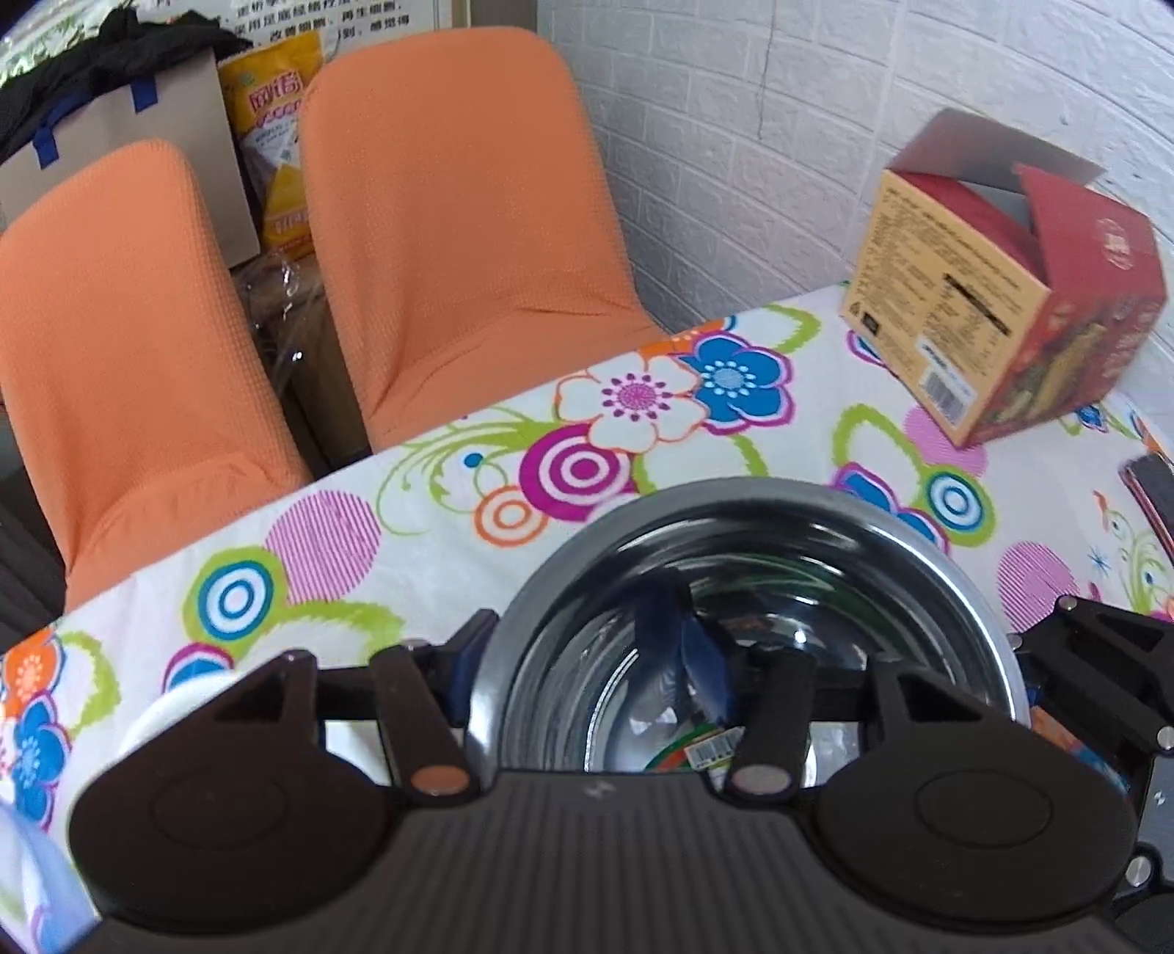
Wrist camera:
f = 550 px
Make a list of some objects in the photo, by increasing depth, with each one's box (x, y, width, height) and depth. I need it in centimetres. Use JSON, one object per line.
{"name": "red cardboard box", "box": [843, 110, 323, 336], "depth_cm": 19.3}
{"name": "yellow snack bag", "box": [219, 31, 104, 227], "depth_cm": 58.0}
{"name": "orange chair", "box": [299, 29, 362, 422], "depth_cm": 59.4}

